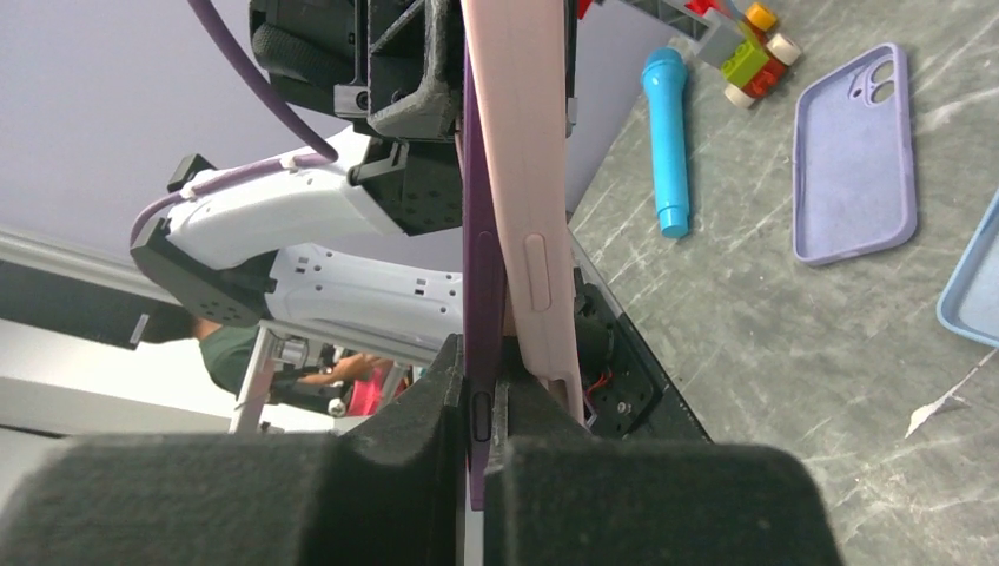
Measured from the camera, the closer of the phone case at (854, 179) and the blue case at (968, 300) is the blue case.
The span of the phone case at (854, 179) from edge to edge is 3.2 inches.
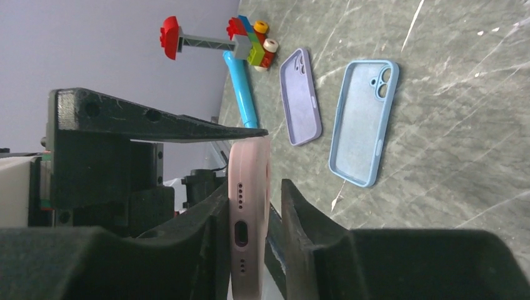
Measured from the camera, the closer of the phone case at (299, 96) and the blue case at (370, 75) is the blue case.
